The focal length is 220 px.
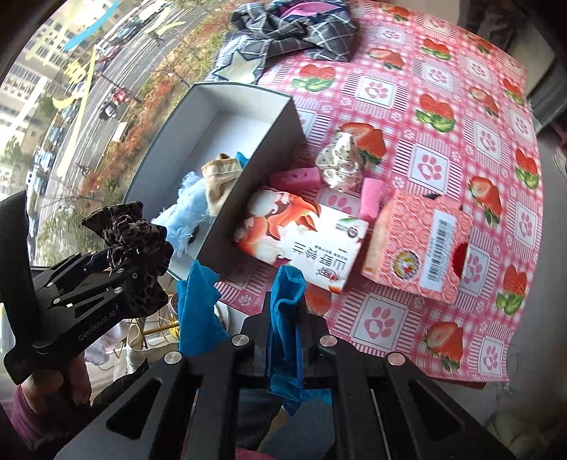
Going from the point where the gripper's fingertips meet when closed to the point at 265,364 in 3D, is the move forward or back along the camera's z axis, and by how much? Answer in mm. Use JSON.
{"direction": "back", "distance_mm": 60}

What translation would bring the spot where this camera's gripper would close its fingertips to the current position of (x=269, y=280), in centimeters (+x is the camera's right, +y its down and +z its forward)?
(-2.5, 2.1, 19.3)

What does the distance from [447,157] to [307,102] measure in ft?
0.864

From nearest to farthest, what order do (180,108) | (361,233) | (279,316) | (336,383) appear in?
1. (336,383)
2. (279,316)
3. (361,233)
4. (180,108)

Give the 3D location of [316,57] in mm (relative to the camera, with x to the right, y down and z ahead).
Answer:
(63, -384, 332)

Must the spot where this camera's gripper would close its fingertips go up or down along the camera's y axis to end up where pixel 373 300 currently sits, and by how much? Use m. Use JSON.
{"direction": "down", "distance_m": 0.049}

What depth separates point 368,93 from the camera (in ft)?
1.013

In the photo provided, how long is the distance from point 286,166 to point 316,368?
31.0 centimetres

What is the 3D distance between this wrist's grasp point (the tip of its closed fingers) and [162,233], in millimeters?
114

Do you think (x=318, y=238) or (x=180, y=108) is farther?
(x=180, y=108)

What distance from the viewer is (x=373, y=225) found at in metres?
0.243

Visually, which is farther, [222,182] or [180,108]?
[180,108]

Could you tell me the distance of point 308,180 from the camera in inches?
11.07

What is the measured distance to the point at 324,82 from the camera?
12.99 inches

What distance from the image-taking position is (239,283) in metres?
0.330

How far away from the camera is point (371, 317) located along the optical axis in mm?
282

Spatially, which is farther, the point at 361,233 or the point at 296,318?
the point at 361,233

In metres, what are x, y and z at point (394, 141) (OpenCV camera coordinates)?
(0.175, -0.161, 0.295)

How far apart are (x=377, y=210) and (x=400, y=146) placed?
15.3 centimetres

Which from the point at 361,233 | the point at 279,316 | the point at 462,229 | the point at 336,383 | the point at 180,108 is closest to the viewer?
the point at 336,383

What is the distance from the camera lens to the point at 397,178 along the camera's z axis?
0.290m

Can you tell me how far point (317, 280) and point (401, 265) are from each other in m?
0.114

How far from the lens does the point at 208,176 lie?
260 mm

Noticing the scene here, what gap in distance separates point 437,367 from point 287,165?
0.389 meters

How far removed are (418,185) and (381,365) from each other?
11.93 inches

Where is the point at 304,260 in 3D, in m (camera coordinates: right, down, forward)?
(0.022, 0.022, 0.249)

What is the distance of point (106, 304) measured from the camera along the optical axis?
85 mm
